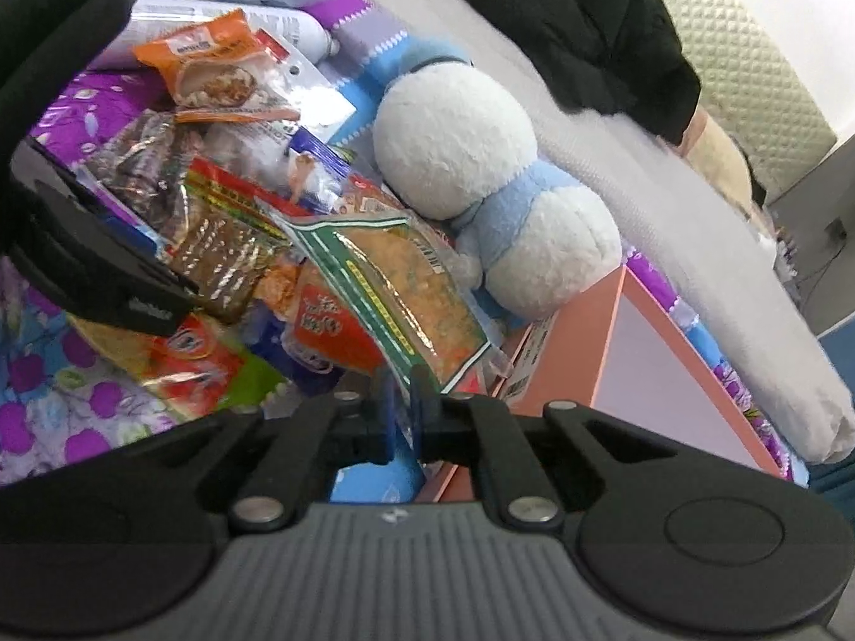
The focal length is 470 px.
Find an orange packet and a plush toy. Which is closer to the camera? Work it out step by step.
Orange packet: at (219, 75), depth ≈ 28.3 cm
Plush toy: at (454, 144), depth ≈ 32.4 cm
Comparison: 28.3 < 32.4
Closer: orange packet
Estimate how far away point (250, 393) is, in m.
0.224
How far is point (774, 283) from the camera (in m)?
0.728
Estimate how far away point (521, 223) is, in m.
0.321
